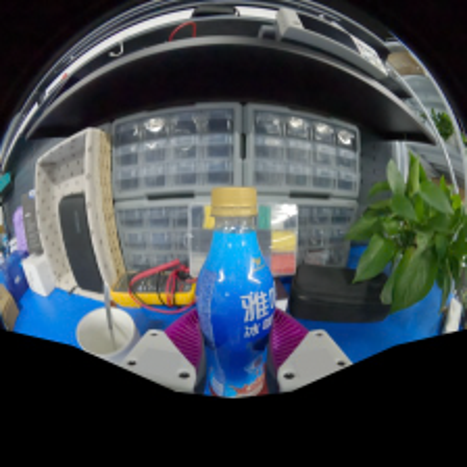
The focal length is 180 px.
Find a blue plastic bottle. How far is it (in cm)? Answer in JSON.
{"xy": [236, 295], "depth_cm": 9.1}
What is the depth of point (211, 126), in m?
0.301
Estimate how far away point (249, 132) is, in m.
0.309
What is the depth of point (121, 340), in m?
0.163
